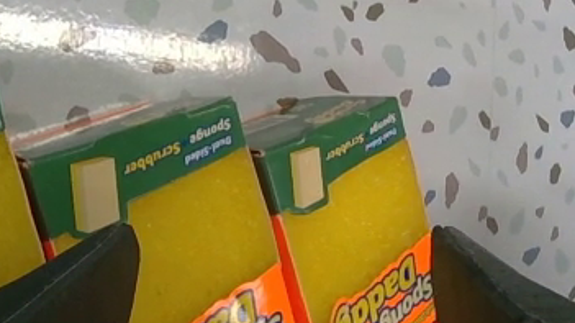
**Question:** Could you work out how far sideways the hand must move to line up with the sponge pack seen at (333,158) in centimeters? Just the number. Positive means left.
**Answer:** -1.5

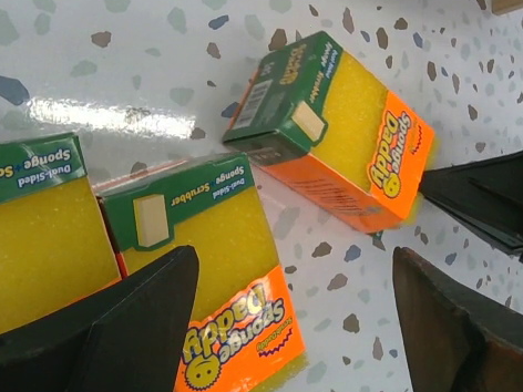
**Question:** Could you work out how far sideways the hand must move to line up with the sponge pack seen at (316,120) in centimeters? Just the number. Use signs: + is left.
**Answer:** -0.8

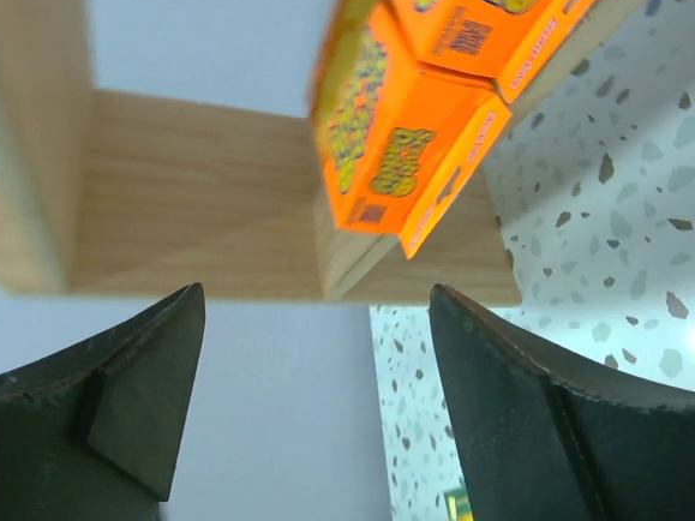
**Question:** Could you work out how far sideways the hand must move to line up with the orange pack seen at (485,10) in centimeters? Just the number. Count left as positive.
**Answer:** -6.5

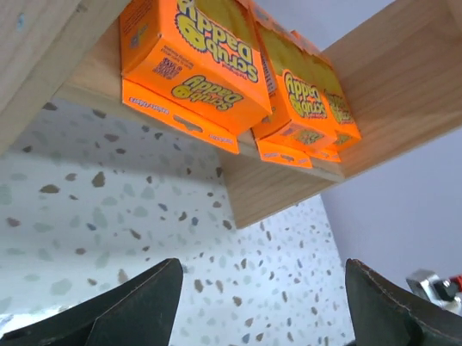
**Question:** Could you work out how far sideways the hand must move to line up with the orange pack seen at (190,52) in centimeters? Just the number. Use signs: + is left.
**Answer:** +4.5

